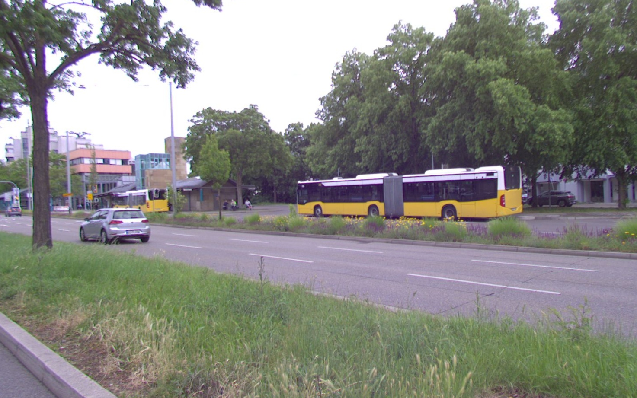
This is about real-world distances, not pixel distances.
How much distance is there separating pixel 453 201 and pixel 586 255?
1319cm

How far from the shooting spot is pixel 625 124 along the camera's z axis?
24.1m

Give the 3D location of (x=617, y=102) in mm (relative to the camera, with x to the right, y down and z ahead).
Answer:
(18726, -5863, 25966)

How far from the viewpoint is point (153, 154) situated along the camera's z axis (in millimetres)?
70169

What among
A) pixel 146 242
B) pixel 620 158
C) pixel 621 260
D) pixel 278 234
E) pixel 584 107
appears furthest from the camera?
pixel 584 107

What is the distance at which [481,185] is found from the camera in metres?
23.6

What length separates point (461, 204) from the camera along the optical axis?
80.2 feet

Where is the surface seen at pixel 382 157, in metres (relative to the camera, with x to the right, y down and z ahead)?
(5.41, -3.38, 35.68)

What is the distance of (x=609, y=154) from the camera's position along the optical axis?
24840mm

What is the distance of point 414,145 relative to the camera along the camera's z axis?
33563 millimetres

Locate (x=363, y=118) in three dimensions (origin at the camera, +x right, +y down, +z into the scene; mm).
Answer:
(3650, -6253, 34320)

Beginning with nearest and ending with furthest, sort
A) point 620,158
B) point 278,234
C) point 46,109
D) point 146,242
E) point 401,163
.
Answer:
point 46,109 → point 146,242 → point 278,234 → point 620,158 → point 401,163

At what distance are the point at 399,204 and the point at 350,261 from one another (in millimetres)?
17088

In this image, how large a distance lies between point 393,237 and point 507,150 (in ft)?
45.5

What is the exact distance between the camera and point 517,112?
23.5 metres

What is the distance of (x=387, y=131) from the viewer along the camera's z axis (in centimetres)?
3237

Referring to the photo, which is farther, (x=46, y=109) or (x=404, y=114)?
(x=404, y=114)

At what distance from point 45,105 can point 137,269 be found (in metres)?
6.32

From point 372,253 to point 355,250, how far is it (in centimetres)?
89

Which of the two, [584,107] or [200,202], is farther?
[200,202]

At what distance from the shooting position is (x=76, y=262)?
934 centimetres

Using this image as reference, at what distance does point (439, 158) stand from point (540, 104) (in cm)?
808

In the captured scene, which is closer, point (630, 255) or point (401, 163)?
point (630, 255)
